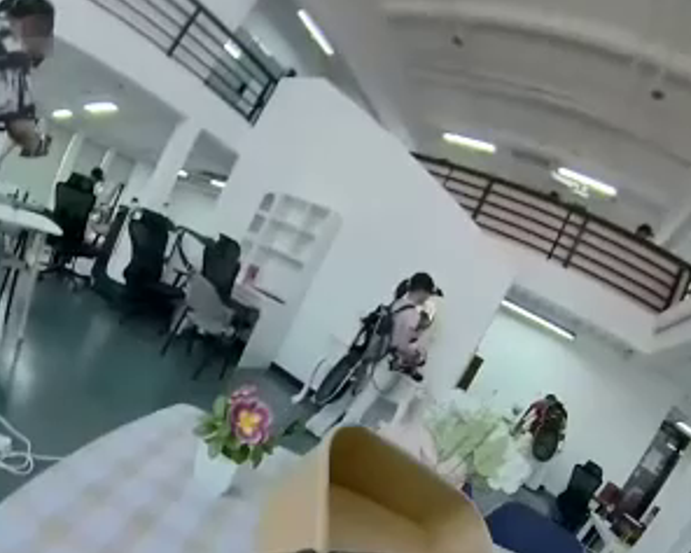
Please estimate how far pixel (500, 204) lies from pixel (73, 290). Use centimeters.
Approx. 546 centimetres.
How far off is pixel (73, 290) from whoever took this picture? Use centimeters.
Approx. 327 centimetres.
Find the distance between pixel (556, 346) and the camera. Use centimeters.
Approx. 484 centimetres.
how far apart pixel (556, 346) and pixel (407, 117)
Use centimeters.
Approx. 566 centimetres.
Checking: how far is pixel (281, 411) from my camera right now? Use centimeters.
Approx. 273 centimetres.
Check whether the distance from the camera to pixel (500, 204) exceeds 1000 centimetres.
No.
